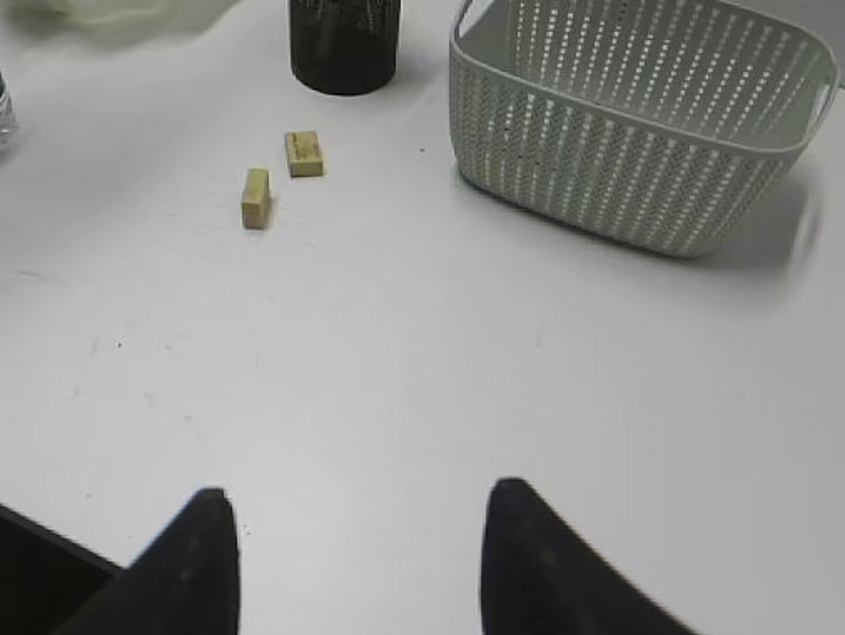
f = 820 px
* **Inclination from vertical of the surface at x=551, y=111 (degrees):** 3°
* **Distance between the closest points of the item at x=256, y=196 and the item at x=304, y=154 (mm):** 26 millimetres
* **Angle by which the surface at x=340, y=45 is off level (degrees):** 86°
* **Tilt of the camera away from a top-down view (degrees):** 43°
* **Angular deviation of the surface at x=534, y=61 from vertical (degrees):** 10°
